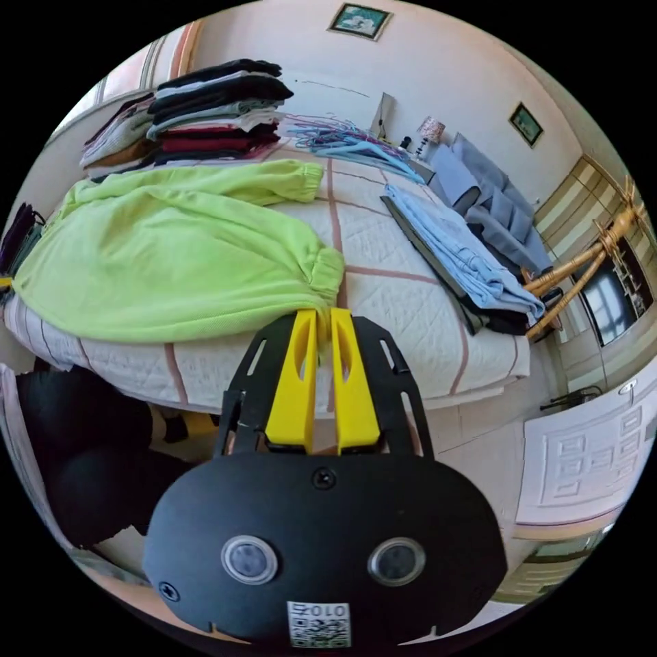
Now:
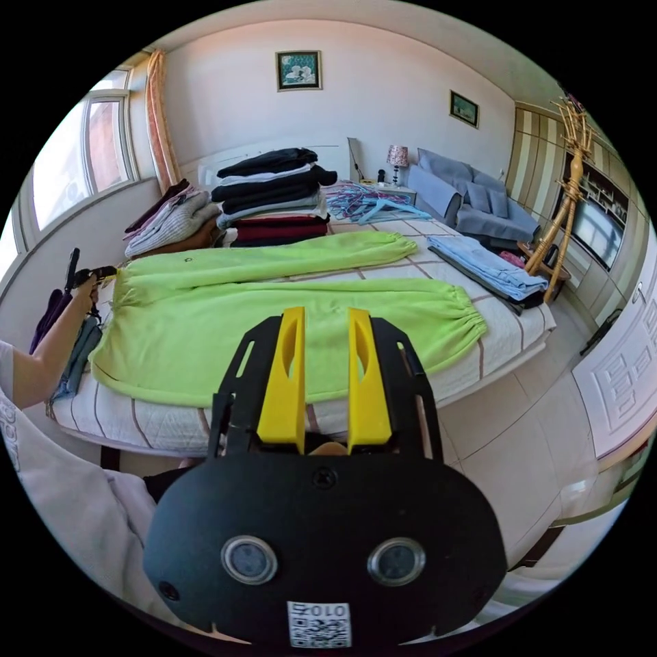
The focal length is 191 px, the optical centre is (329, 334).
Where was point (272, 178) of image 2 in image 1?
[199, 87]
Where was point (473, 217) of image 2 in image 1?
[485, 221]
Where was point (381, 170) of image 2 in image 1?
[408, 137]
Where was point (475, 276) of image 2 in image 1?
[421, 244]
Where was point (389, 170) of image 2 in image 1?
[416, 140]
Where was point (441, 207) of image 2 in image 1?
[454, 194]
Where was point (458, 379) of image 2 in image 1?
hidden
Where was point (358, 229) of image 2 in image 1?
[306, 158]
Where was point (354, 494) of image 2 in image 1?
on the gripper
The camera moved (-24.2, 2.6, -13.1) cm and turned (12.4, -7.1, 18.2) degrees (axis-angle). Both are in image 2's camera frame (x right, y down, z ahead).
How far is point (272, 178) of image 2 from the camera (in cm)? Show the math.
In image 1: (199, 87)
Lens distortion: too large to triangulate
Depth ≈ 37.0 cm
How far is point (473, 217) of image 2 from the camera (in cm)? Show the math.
In image 1: (485, 221)
Lens distortion: too large to triangulate
Depth ≈ 125.6 cm
